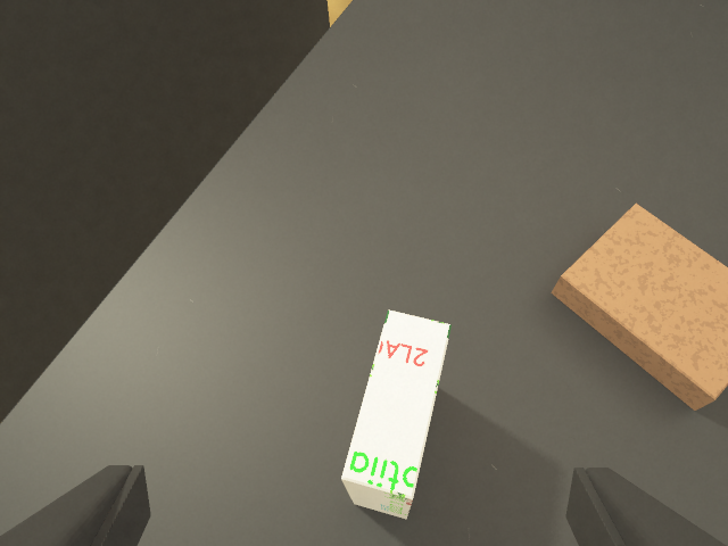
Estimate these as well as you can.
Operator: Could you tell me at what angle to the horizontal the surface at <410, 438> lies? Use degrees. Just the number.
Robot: 0
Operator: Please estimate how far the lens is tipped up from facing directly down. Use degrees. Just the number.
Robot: 27
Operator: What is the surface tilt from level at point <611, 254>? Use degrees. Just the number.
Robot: 0
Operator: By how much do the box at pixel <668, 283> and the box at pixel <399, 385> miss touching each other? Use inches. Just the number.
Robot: 3.3
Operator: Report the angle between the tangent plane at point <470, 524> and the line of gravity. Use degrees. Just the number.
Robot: 90
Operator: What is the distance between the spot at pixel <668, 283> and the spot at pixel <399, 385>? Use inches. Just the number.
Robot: 6.5
